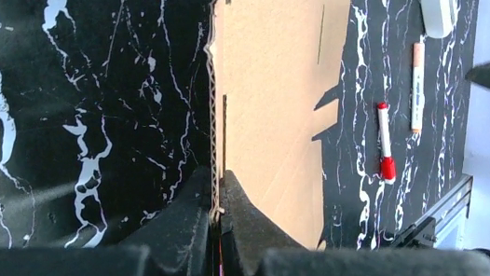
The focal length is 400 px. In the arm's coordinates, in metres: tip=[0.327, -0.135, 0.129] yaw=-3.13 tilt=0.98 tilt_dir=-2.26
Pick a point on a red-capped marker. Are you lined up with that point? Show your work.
Red-capped marker: pixel (388, 165)
Where the gripper would land if lowered straight down: (78, 127)
Offset right in the image ≈ 0.394 m
Offset up in the image ≈ -0.103 m
Image right, in the arm's axes = (cos(yaw), sin(yaw)) = (cos(-3.13), sin(-3.13)) = (-1.000, -0.012)
Image up, in the arm's axes = (-sin(yaw), cos(yaw)) = (0.012, -1.000)
Move = offset right × image right + offset up × image up = 0.394 × (-1.000, -0.012) + (-0.103) × (0.012, -1.000) = (-0.395, 0.098) m
Goal = tip + move = (0.327, -0.135) + (-0.395, 0.098) = (-0.068, -0.037) m
Length of the move = √((-0.395)² + 0.098²) = 0.407 m
Lined up (within 0.02 m)? 0.407 ≥ 0.02, so no
